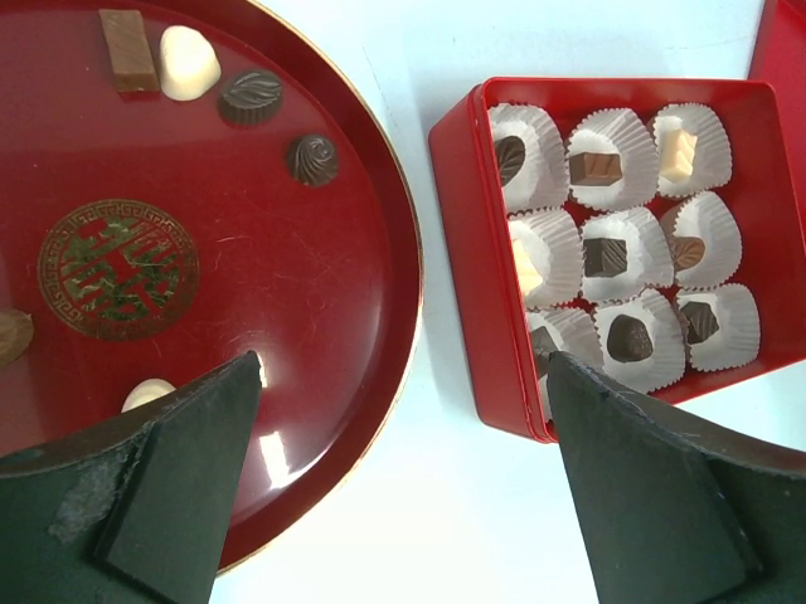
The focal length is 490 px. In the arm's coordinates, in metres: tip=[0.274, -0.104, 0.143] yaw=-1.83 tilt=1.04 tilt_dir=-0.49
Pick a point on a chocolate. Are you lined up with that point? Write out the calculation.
Chocolate: at (311, 160)
Spot straight below the gripper: (318, 363)
Error right in the picture ≈ -0.009 m
Error up in the picture ≈ 0.108 m
Picture right, in the arm's axes = (cos(yaw), sin(yaw)) = (cos(-1.83), sin(-1.83)) = (-0.256, -0.967)
Picture up, in the arm's axes = (-sin(yaw), cos(yaw)) = (0.967, -0.256)
Move = error right · picture right + error up · picture up = -0.009 · (-0.256, -0.967) + 0.108 · (0.967, -0.256) = (0.107, -0.019) m
New position = tip + move = (0.274, -0.104) + (0.107, -0.019) = (0.381, -0.123) m
Length of the move = √(0.107² + (-0.019)²) = 0.109 m
Lined up (within 0.02 m)? 0.109 ≥ 0.02, so no
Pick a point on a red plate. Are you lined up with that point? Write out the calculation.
Red plate: at (222, 258)
Spot straight below the gripper: (318, 363)
Error right in the picture ≈ -0.052 m
Error up in the picture ≈ 0.056 m
Picture right, in the arm's axes = (cos(yaw), sin(yaw)) = (cos(-1.83), sin(-1.83)) = (-0.256, -0.967)
Picture up, in the arm's axes = (-sin(yaw), cos(yaw)) = (0.967, -0.256)
Move = error right · picture right + error up · picture up = -0.052 · (-0.256, -0.967) + 0.056 · (0.967, -0.256) = (0.067, 0.036) m
New position = tip + move = (0.274, -0.104) + (0.067, 0.036) = (0.341, -0.068) m
Length of the move = √(0.067² + 0.036²) = 0.076 m
Lined up (within 0.02 m)? 0.076 ≥ 0.02, so no
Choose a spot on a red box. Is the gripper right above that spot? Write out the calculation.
Red box: at (760, 198)
Spot straight below the gripper: (318, 363)
Error right in the picture ≈ 0.322 m
Error up in the picture ≈ 0.120 m
Picture right, in the arm's axes = (cos(yaw), sin(yaw)) = (cos(-1.83), sin(-1.83)) = (-0.256, -0.967)
Picture up, in the arm's axes = (-sin(yaw), cos(yaw)) = (0.967, -0.256)
Move = error right · picture right + error up · picture up = 0.322 · (-0.256, -0.967) + 0.120 · (0.967, -0.256) = (0.034, -0.342) m
New position = tip + move = (0.274, -0.104) + (0.034, -0.342) = (0.308, -0.446) m
Length of the move = √(0.034² + (-0.342)²) = 0.344 m
Lined up (within 0.02 m)? 0.344 ≥ 0.02, so no
